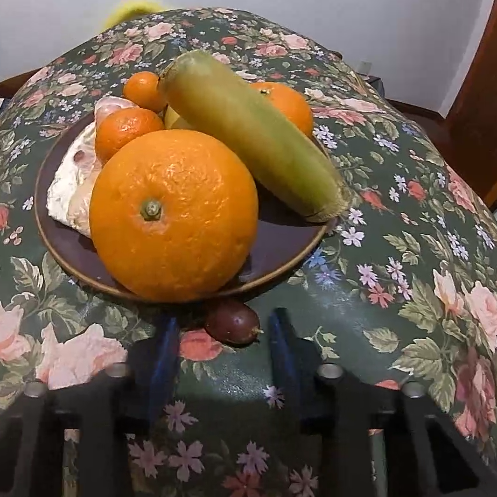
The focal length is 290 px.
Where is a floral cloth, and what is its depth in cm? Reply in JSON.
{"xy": [363, 306], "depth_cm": 13.0}
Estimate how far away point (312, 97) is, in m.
0.30
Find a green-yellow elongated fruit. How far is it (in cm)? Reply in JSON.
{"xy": [200, 87], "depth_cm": 11.9}
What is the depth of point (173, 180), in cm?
8.7
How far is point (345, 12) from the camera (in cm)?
103.5
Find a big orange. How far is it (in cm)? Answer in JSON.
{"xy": [174, 205], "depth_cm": 8.7}
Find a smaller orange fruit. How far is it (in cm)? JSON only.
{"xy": [122, 127], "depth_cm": 12.1}
